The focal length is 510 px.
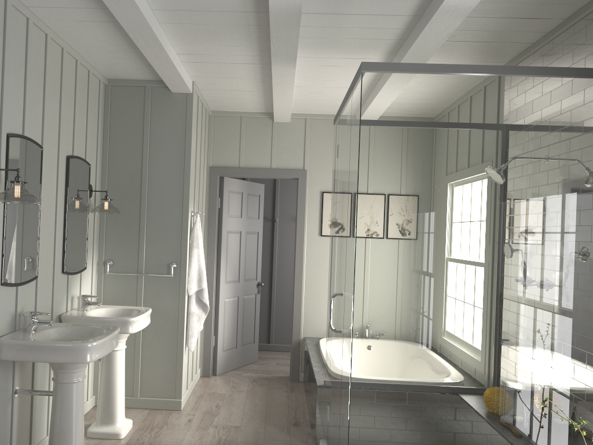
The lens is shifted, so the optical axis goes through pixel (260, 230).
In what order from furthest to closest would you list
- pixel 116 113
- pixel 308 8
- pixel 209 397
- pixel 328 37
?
pixel 209 397 > pixel 116 113 > pixel 328 37 > pixel 308 8

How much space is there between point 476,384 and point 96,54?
3265 millimetres

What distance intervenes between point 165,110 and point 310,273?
220cm

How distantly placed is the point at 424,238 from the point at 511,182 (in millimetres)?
484

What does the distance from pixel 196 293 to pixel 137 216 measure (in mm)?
839

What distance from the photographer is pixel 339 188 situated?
10.4ft

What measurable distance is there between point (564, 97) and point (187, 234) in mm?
2886

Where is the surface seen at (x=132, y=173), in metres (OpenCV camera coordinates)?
(-1.09, -0.49, 4.36)

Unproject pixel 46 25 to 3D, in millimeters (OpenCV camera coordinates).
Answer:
(-1345, -1291, 3220)

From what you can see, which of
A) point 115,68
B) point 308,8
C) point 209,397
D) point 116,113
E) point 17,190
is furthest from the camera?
point 209,397

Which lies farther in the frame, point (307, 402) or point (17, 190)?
point (307, 402)

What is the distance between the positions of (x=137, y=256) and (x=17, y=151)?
5.31ft

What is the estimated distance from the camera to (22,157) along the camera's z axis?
9.77 feet

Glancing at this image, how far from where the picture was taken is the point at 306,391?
476 centimetres

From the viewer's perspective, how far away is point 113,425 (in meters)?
3.73

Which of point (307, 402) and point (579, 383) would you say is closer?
point (579, 383)

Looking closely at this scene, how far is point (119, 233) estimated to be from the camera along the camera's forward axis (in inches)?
172

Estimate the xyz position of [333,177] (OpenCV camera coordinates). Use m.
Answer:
(0.51, -0.37, 3.59)

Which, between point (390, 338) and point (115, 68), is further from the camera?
point (115, 68)

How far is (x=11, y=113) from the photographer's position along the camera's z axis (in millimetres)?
2871

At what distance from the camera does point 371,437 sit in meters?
2.44

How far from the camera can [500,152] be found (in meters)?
2.42

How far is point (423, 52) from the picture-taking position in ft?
10.4
